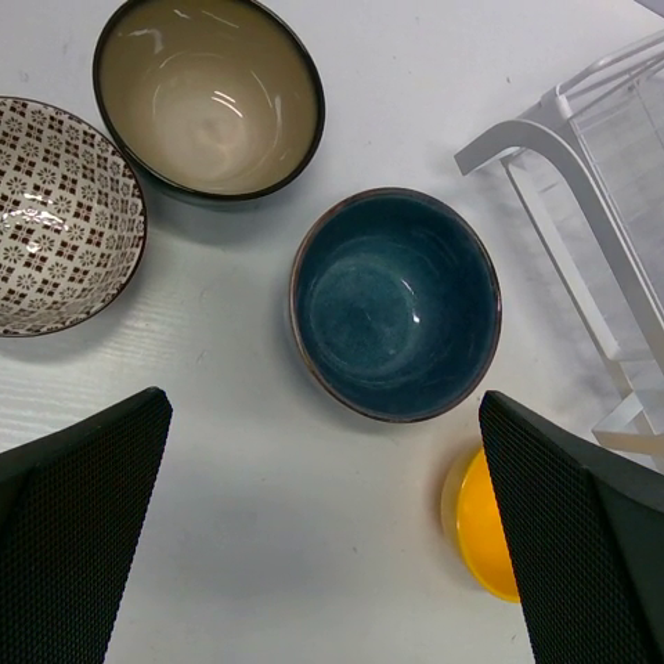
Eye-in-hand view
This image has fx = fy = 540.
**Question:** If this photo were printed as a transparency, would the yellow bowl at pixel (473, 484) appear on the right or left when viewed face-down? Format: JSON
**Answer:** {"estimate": "left"}

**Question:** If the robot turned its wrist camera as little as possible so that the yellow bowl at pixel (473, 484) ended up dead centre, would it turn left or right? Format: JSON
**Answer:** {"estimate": "right"}

